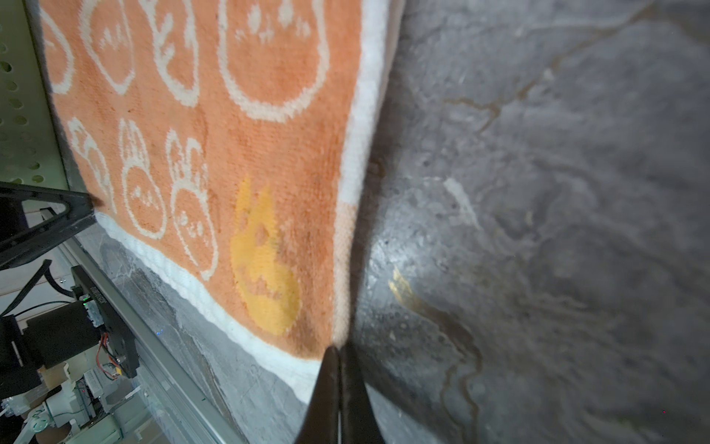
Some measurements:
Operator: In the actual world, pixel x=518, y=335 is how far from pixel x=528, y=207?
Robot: ~31 millimeters
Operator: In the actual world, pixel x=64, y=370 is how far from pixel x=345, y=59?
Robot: ~894 millimeters
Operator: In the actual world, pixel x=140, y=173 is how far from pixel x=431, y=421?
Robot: ~185 millimeters
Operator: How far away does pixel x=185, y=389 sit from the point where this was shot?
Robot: ~240 millimeters
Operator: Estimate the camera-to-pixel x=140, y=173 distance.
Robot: ~148 millimeters
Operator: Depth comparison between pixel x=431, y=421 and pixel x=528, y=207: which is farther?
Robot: Pixel x=431, y=421
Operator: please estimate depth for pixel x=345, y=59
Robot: ~63 millimeters
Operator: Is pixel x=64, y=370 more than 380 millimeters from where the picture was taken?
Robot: Yes
